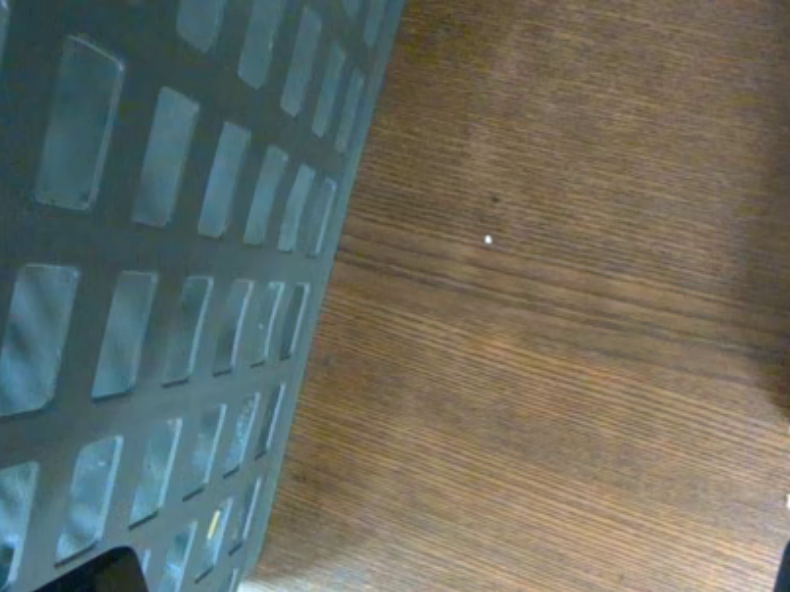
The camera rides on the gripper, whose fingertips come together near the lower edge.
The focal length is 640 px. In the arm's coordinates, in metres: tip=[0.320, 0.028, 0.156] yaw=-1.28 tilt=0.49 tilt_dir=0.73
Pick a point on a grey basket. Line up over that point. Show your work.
Grey basket: at (100, 148)
Spot straight below the gripper: (557, 432)
Gap right in the picture ~ -0.067 m
Gap up in the picture ~ 0.070 m
Picture right, in the arm's axes = (cos(yaw), sin(yaw)) = (cos(-1.28), sin(-1.28)) = (0.287, -0.958)
Picture up, in the arm's axes = (-sin(yaw), cos(yaw)) = (0.958, 0.287)
Move = gap right * picture right + gap up * picture up = -0.067 * (0.287, -0.958) + 0.070 * (0.958, 0.287) = (0.048, 0.084) m
Target = tip + move = (0.320, 0.028) + (0.048, 0.084) = (0.368, 0.112) m
Distance to move = sqrt(0.048**2 + 0.084**2) = 0.097 m
Already lined up (within 0.02 m)? 0.097 >= 0.02, so no
